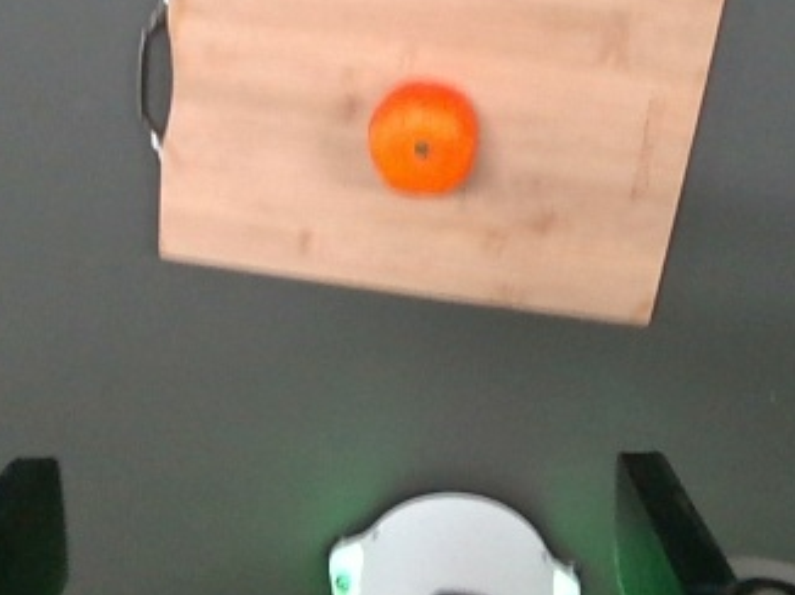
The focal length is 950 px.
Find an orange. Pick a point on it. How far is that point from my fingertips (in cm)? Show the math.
Where the fingertips would meet: at (343, 516), depth ≈ 16.4 cm
Orange: at (425, 123), depth ≈ 53.4 cm
Ahead = object depth - fingertip depth = 53.4 - 16.4 = 37.0 cm
Right of the fingertips ≈ 2.3 cm
Down from the fingertips ≈ -8.3 cm
Straight-line distance = √(ahead² + right² + down²) = √(37.0² + 2.3² + (-8.3)²) = 38.0 cm
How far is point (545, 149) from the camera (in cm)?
59.0
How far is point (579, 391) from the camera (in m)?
0.646
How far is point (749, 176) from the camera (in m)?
0.596
